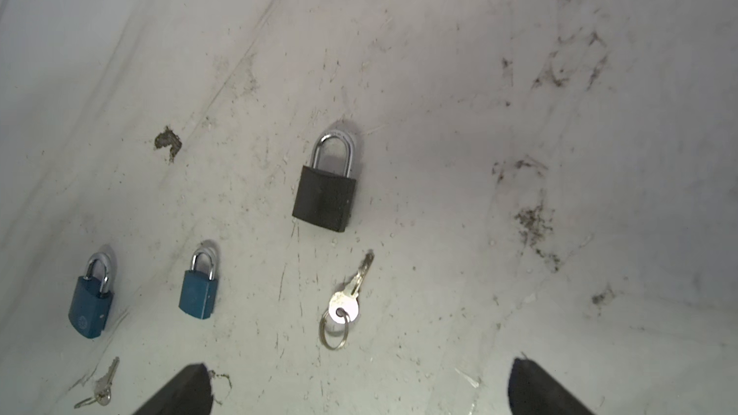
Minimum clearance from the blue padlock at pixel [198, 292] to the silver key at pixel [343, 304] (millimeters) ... 86 mm
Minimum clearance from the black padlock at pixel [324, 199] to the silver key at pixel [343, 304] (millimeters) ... 18 mm
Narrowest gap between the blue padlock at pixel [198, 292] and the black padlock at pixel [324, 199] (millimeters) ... 78 mm
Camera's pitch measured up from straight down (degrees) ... 23°
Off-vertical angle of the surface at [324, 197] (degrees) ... 85°
